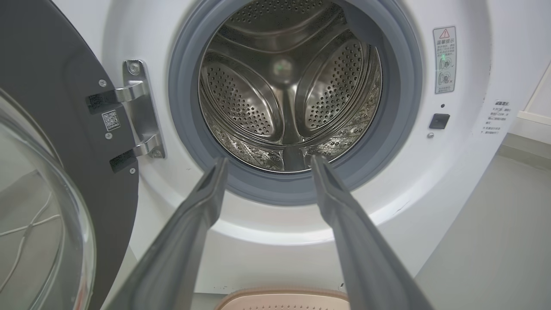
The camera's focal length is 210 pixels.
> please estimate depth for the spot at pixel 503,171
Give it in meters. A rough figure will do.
1.00 m
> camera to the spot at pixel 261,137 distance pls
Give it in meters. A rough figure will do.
0.73 m
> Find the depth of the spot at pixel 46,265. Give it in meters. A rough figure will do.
0.20 m
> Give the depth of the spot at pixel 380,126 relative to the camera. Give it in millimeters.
332 mm
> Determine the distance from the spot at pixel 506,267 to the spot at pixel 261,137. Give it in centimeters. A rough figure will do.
84 cm
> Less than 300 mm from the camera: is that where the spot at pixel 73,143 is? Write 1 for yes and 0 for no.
1
